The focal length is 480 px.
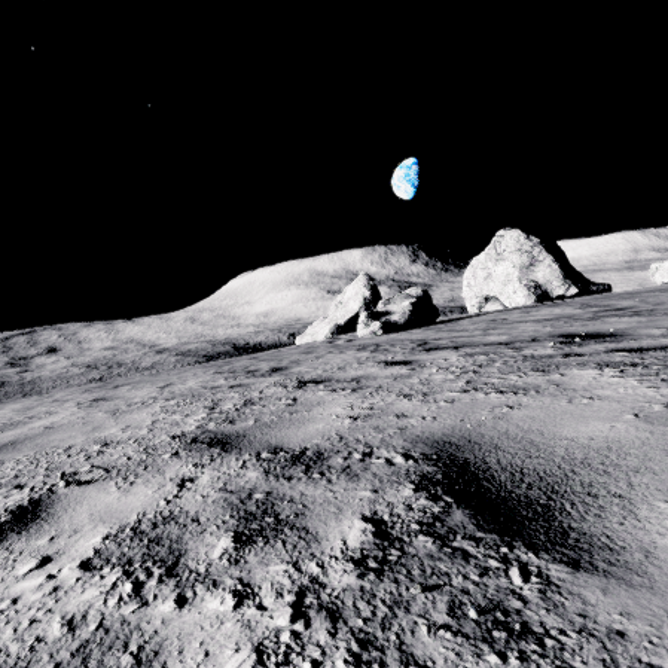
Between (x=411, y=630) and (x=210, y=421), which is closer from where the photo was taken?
(x=411, y=630)

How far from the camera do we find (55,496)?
7.64 ft

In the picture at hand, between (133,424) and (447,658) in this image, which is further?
(133,424)

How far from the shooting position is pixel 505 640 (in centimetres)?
95

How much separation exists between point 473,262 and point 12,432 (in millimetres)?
30108

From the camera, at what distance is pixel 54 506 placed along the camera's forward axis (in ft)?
7.11

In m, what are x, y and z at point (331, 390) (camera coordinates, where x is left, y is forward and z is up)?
(0.05, 4.25, -0.49)

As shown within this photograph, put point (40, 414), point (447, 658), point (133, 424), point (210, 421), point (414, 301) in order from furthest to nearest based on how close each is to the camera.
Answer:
point (414, 301), point (40, 414), point (133, 424), point (210, 421), point (447, 658)

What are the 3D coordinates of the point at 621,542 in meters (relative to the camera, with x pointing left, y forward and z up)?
(-0.66, 1.20, -0.48)

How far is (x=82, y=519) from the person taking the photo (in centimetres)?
193

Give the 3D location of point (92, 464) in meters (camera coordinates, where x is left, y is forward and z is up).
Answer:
(1.47, 2.85, -0.79)

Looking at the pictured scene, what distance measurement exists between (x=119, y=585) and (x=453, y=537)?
0.93 metres

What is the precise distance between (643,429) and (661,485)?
1.81ft

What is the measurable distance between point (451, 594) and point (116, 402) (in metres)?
6.14

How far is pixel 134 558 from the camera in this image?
4.95 feet

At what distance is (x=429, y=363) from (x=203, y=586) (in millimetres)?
3940

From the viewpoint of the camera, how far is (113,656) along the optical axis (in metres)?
1.05

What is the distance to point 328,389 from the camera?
4370 mm

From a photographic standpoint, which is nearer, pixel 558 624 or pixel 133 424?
pixel 558 624

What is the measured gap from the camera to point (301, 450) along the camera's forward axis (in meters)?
2.42

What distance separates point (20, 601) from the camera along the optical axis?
4.43 ft

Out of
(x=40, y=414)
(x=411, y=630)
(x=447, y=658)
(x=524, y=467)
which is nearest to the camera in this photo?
(x=447, y=658)

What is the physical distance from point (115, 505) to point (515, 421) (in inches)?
72.0
